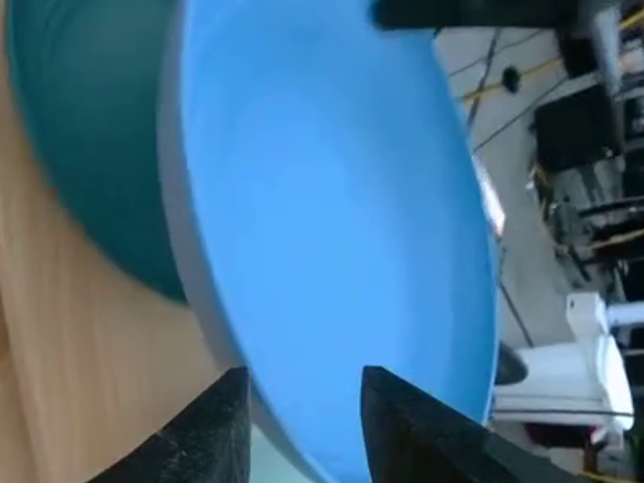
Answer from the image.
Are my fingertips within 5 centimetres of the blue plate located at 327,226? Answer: No
